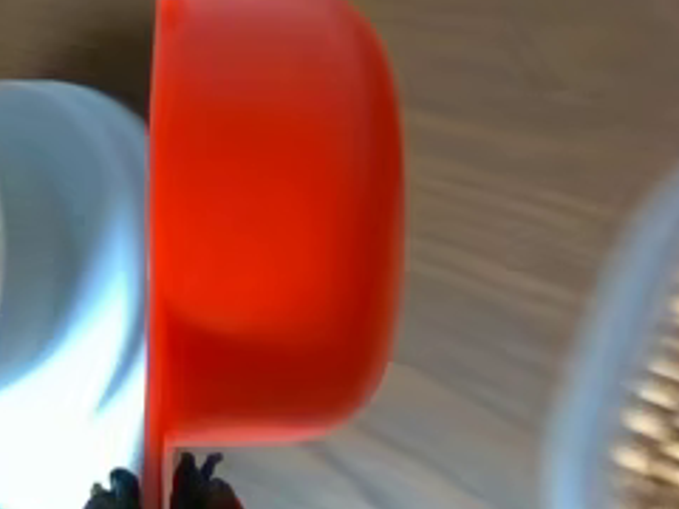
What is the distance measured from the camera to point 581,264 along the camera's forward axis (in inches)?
10.75

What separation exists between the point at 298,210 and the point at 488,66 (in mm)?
210

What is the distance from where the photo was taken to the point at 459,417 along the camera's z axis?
284mm

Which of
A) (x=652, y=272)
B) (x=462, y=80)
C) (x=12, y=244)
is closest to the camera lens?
(x=652, y=272)

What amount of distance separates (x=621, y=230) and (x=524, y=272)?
28 millimetres

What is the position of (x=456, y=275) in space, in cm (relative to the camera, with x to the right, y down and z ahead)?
(3.3, 0.6, 28.8)

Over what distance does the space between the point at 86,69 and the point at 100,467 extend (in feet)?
0.521

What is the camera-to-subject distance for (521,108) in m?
0.284

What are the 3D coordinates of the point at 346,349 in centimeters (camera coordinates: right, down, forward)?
(0.0, 0.9, 9.4)

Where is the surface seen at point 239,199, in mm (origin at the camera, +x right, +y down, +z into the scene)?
(-10, -5, 90)

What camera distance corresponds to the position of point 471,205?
0.944 feet

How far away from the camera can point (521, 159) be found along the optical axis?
283 mm

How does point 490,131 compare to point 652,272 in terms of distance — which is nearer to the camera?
point 652,272

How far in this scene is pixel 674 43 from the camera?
0.878 feet

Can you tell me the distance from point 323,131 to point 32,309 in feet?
0.701

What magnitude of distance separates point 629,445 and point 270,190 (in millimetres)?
137

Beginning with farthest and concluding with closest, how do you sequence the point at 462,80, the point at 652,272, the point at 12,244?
the point at 462,80, the point at 12,244, the point at 652,272

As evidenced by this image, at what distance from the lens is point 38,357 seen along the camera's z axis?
0.982ft

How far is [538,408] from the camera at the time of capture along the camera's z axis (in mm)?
275

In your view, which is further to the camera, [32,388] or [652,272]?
[32,388]

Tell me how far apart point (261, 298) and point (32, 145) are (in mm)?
247

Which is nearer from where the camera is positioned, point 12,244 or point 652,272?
point 652,272

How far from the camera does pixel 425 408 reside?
28.9 centimetres
